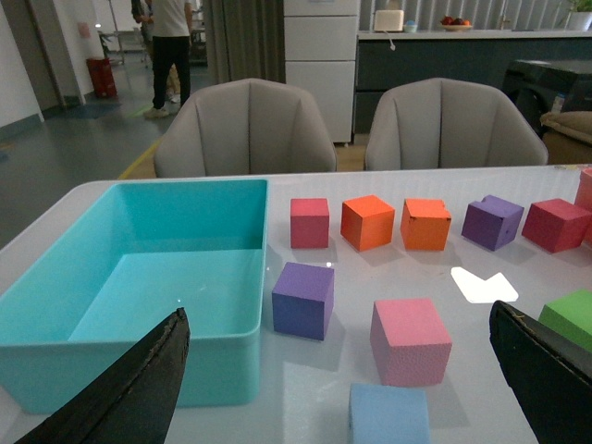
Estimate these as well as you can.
Input: Could you work out the distance between the point at (577, 428) and the point at (531, 298)? [cm] Just the number.
Output: 47.9
Input: Where along the depth axis is the point at (326, 335), counting from the camera? [cm] Just the number.
Output: 42.7
Input: Tell me by how much the point at (358, 262) is farther from the camera than the point at (104, 334). [cm] Just the number.
Output: 12.2
